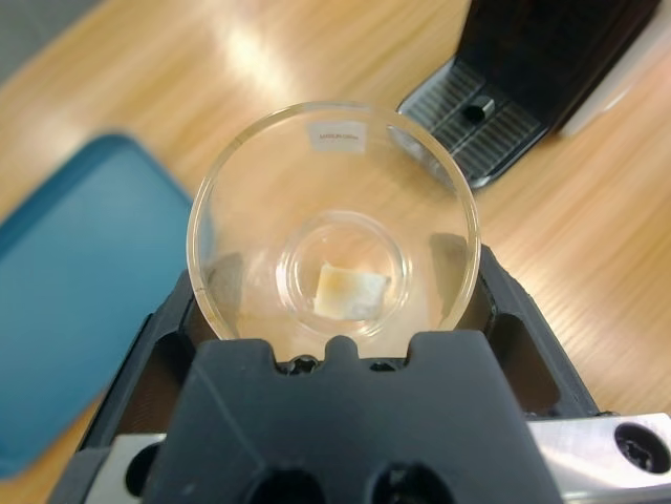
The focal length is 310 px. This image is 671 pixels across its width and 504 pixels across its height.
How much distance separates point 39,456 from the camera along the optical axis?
8.26 inches

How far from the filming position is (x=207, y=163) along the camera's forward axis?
0.246 m

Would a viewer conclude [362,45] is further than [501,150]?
Yes

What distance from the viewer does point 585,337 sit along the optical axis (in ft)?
0.624

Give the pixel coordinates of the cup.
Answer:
(333,189)

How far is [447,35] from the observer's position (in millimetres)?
248

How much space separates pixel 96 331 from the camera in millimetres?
224

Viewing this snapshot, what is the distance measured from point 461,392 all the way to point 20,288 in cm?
33.1

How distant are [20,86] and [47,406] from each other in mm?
304

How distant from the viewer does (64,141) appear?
0.266 meters

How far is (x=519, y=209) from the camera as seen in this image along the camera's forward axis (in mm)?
212

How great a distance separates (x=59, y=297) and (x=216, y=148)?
16.4 centimetres

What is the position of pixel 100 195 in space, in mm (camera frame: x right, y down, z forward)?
(-193, -61, 247)

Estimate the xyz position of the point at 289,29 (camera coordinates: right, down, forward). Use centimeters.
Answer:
(-4.5, -20.7, 26.5)

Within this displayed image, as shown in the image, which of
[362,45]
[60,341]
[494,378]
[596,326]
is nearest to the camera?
[494,378]

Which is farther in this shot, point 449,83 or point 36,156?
point 36,156

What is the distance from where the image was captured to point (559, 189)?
0.212 metres

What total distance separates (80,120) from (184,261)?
0.574 feet
